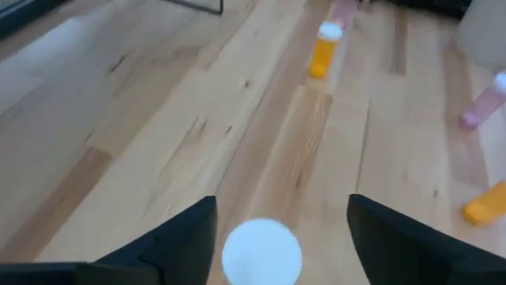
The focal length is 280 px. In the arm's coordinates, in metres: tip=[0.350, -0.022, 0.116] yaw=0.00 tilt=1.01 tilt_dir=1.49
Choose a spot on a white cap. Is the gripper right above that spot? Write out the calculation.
White cap: at (262, 250)
Where the gripper would land: (261, 257)
Error right in the image ~ 0.001 m
Error up in the image ~ 0.004 m
Image right, in the arm's axes = (cos(yaw), sin(yaw)) = (cos(0.00), sin(0.00)) = (1.000, 0.000)
Image up, in the arm's axes = (-sin(yaw), cos(yaw)) = (0.000, 1.000)
Move = error right * image right + error up * image up = 0.001 * (1.000, 0.000) + 0.004 * (0.000, 1.000) = (0.001, 0.004) m
Goal = tip + move = (0.350, -0.022) + (0.001, 0.004) = (0.351, -0.018) m
Distance to move = sqrt(0.001**2 + 0.004**2) = 0.004 m
Lined up (within 0.02 m)? 0.004 < 0.02, so yes
